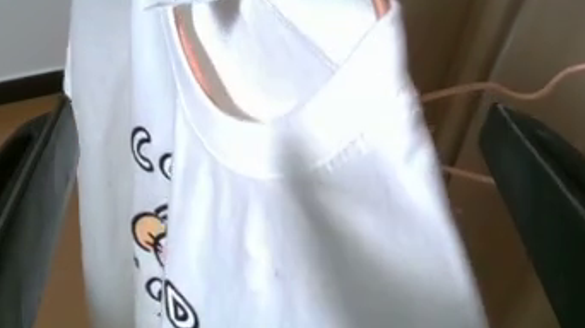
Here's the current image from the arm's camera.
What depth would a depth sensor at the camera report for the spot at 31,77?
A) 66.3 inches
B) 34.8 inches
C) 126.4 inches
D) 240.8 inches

A

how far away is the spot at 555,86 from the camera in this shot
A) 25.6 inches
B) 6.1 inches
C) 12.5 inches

A

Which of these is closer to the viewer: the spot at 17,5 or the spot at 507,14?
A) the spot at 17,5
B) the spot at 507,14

B

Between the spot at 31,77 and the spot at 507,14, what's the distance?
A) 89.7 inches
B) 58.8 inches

B

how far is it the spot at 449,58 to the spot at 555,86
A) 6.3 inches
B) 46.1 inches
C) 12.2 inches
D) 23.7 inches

A

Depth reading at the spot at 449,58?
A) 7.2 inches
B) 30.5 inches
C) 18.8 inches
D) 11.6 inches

B

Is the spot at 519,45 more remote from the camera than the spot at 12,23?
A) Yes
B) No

B

